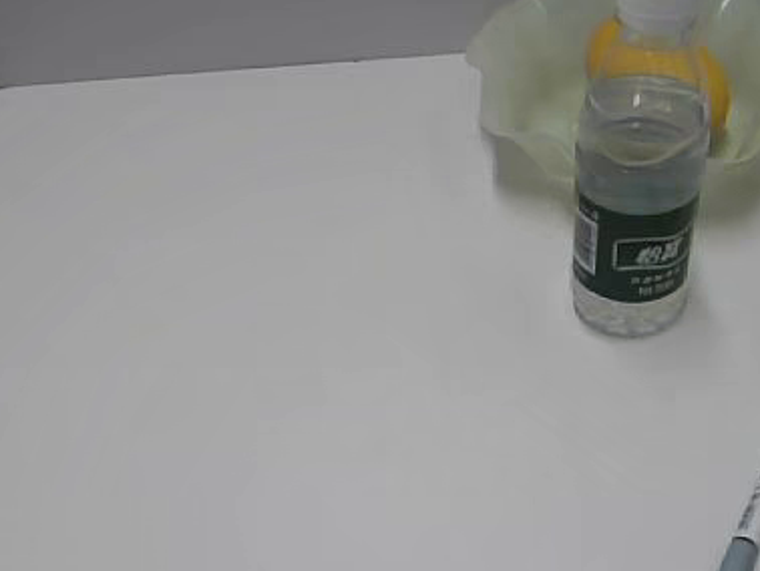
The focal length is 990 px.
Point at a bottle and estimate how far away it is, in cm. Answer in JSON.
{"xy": [642, 127], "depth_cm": 42.2}
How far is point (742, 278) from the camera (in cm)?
52.8
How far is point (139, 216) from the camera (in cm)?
58.0
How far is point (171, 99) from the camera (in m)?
0.66
